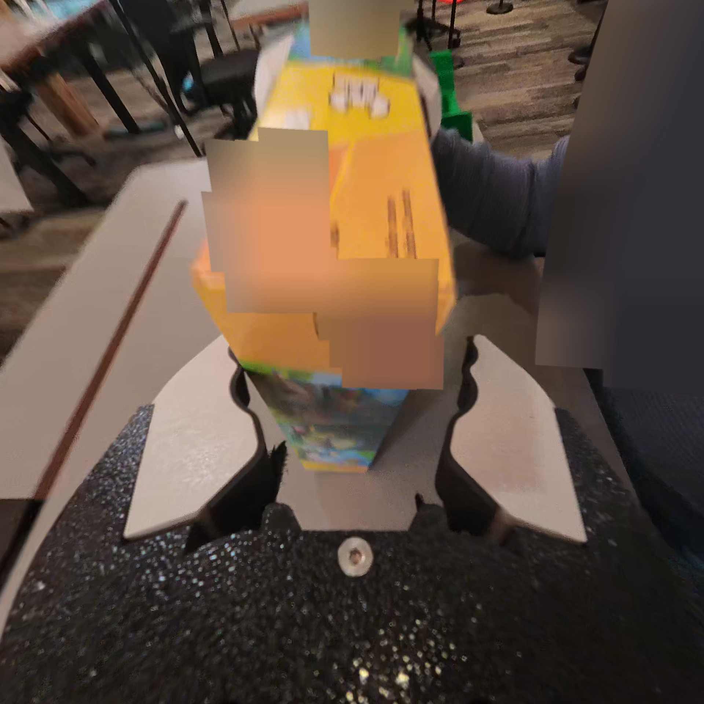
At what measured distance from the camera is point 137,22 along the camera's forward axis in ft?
4.616

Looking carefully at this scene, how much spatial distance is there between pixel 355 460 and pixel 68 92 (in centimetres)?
399.4

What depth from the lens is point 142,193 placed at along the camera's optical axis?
2.048 feet

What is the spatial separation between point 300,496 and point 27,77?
2580 mm

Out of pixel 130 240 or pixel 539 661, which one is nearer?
pixel 539 661

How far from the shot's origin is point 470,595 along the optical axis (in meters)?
0.045

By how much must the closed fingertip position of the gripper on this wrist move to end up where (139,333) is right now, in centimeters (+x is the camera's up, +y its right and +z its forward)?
(1.7, -30.5, 28.0)

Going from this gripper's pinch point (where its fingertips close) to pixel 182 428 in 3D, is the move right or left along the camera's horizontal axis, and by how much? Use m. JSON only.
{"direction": "left", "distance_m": 0.045}

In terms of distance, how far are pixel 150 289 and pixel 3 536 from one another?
0.335 m

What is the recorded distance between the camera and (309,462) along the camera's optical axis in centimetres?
23.9

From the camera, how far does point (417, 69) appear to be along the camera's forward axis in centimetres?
18.6

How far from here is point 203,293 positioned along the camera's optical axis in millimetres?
72

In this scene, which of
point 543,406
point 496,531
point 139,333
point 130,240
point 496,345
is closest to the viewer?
point 496,531

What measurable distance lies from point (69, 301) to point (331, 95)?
0.569 m

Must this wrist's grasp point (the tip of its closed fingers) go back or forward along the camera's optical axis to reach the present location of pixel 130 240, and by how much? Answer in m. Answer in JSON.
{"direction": "forward", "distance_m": 0.400}

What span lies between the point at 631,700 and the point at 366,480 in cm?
26.6

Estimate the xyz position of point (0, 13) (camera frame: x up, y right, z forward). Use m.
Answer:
(2.386, -2.473, 2.079)

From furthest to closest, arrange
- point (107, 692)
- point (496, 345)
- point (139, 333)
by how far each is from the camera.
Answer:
1. point (139, 333)
2. point (496, 345)
3. point (107, 692)

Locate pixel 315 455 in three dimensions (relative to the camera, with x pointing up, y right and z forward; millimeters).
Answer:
(-75, -26, 214)

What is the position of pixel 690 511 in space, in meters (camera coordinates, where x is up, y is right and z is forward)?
(-0.145, 0.308, 0.269)

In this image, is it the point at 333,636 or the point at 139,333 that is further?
the point at 139,333

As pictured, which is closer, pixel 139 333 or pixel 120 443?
pixel 120 443

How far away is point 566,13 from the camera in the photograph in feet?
8.642

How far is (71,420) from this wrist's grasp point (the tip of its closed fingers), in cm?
42.2

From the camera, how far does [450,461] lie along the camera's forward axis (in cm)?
7.0

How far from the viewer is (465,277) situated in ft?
1.310

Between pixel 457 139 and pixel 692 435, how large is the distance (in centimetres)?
35.2
